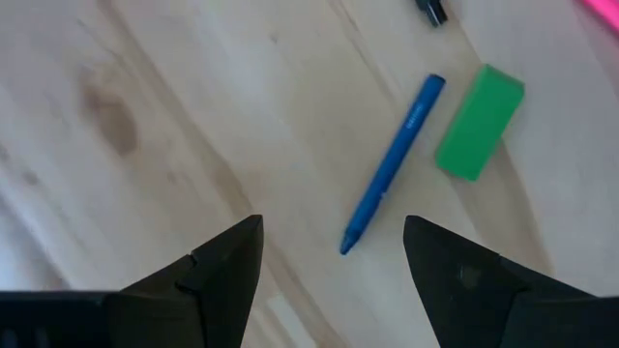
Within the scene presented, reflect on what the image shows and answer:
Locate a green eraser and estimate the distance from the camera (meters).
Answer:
[480, 122], 0.138 meters

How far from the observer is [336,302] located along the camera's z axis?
0.151 m

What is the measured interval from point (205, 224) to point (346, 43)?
0.348 feet

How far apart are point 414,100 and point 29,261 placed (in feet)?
0.659

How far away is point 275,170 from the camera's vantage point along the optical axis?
14.6 centimetres

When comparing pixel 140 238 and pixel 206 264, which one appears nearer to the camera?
pixel 206 264

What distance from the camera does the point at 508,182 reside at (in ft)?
0.473

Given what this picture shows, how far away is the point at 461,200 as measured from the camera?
0.145 m

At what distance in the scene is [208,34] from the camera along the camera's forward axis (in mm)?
141

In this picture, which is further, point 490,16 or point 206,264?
point 490,16

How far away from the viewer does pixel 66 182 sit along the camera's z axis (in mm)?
149

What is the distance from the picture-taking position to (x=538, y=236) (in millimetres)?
146

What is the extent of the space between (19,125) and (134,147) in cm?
5.6

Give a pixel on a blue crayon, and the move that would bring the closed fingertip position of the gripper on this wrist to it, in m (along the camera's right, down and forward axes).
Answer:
(396, 161), offset (0.028, -0.026, 0.032)

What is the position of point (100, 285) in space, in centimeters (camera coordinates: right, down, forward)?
(-10.4, 5.4, 15.3)

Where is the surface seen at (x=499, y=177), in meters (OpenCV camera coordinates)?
(0.087, 0.000, 0.144)

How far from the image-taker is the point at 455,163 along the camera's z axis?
0.457 feet

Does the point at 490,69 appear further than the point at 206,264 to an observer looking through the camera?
Yes

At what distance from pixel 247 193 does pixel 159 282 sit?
3.40 inches
